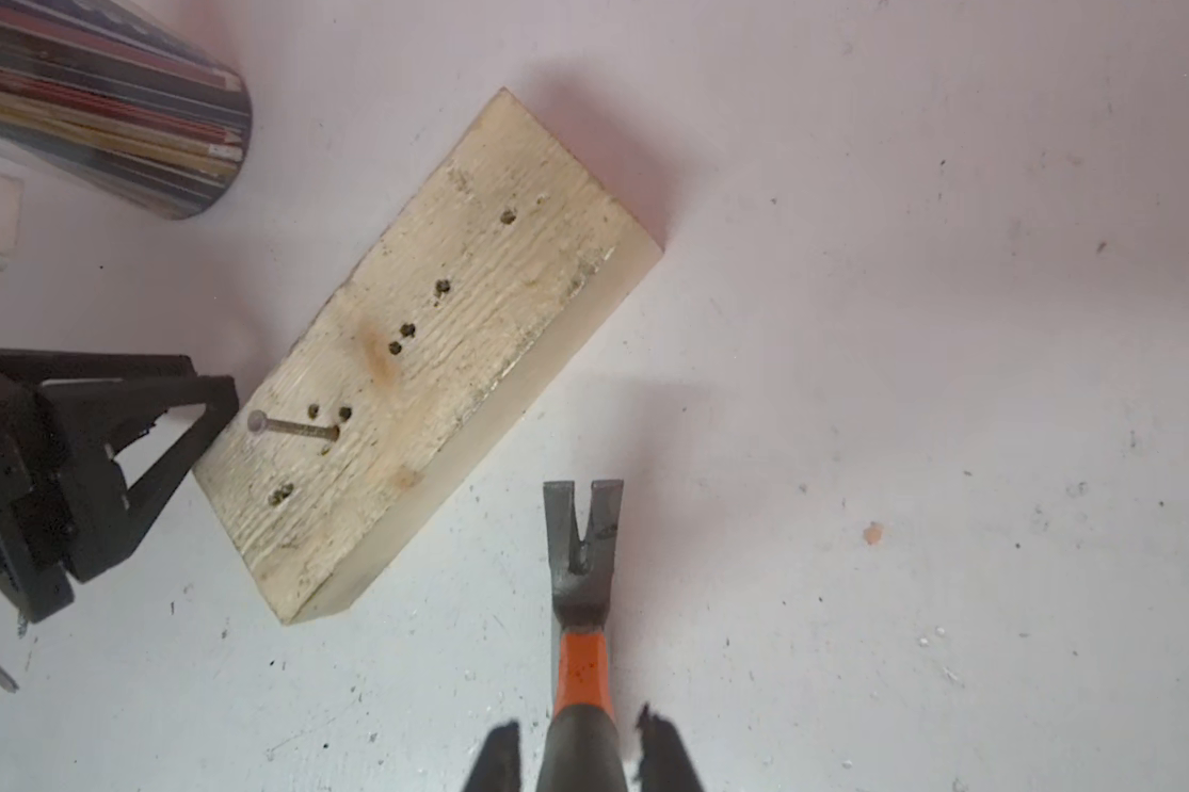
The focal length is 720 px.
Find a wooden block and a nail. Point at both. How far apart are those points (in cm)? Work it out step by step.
Wooden block: pixel (453, 335), depth ≈ 27.4 cm
Nail: pixel (295, 431), depth ≈ 29.3 cm
Offset across the image ≈ 7.7 cm
Depth offset = 29.3 - 27.4 = 1.9 cm
Total distance = √(offset across the image² + depth offset²) = √(7.7² + 1.9²) = 7.9 cm
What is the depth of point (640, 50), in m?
0.307
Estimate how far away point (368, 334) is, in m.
0.287
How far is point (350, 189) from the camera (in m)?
0.349
